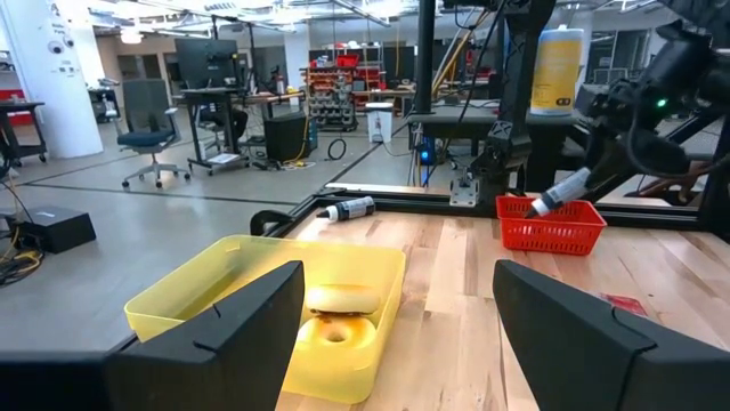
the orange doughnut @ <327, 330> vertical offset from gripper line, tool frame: Down: 18.5 centimetres.
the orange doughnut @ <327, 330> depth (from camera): 37.0 centimetres.
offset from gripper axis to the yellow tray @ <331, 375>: Left: 4.2 centimetres, down: 18.3 centimetres.
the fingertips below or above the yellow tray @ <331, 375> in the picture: Above.
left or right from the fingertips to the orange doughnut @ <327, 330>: Left.
